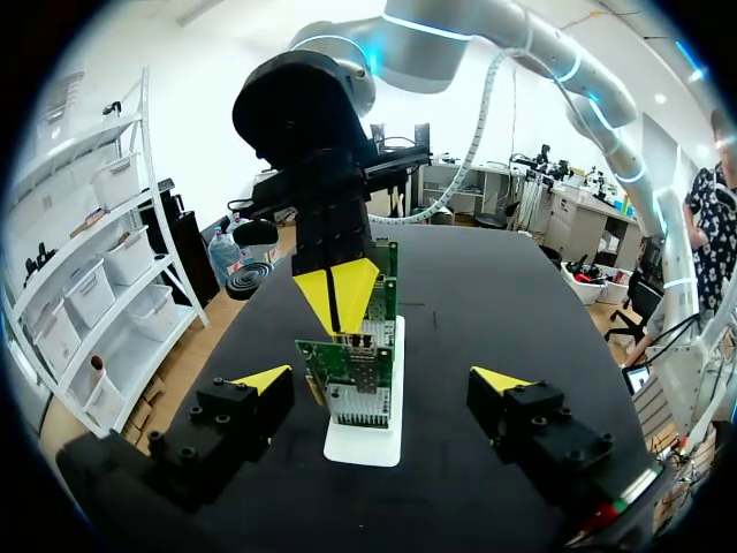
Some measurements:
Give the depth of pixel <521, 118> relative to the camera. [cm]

206

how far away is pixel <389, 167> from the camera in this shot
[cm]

14

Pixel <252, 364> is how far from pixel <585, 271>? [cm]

221

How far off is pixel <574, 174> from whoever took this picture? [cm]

158

